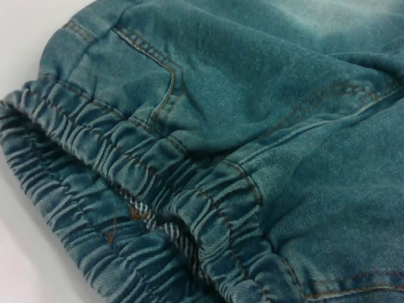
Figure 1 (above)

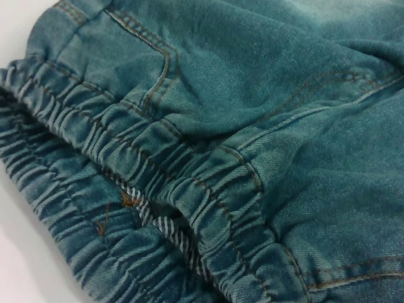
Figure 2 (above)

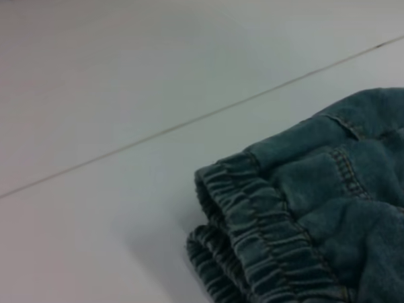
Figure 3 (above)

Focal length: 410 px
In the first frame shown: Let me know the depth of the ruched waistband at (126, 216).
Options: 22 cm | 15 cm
22 cm
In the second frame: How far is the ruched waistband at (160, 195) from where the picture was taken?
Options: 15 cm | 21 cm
21 cm
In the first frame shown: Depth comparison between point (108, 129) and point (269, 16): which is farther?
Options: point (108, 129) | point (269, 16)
point (269, 16)
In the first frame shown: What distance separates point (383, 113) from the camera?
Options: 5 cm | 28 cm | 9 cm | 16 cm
28 cm
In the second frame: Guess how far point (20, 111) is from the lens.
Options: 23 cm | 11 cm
23 cm
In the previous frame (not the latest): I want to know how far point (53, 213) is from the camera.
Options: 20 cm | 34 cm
20 cm
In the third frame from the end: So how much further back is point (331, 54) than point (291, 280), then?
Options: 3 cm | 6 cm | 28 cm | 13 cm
13 cm
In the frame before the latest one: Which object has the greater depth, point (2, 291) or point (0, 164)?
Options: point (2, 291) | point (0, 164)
point (0, 164)
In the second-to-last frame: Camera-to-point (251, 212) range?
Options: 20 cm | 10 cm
20 cm
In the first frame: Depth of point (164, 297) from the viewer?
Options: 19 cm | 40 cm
19 cm
